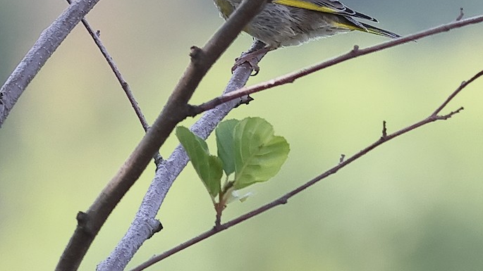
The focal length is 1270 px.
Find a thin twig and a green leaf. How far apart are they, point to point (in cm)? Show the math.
Thin twig: pixel (89, 30), depth ≈ 87.3 cm
Green leaf: pixel (257, 152), depth ≈ 64.8 cm
Gap in the image plane ≈ 12.6 cm
Depth gap = 87.3 - 64.8 = 22.5 cm
Distance = sqrt(gap in the image plane^2 + depth gap^2) = sqrt(12.6^2 + 22.5^2) = 25.8 cm
